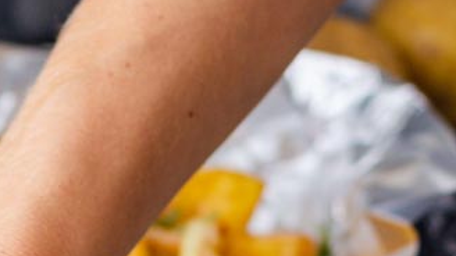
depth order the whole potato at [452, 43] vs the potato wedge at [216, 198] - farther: the whole potato
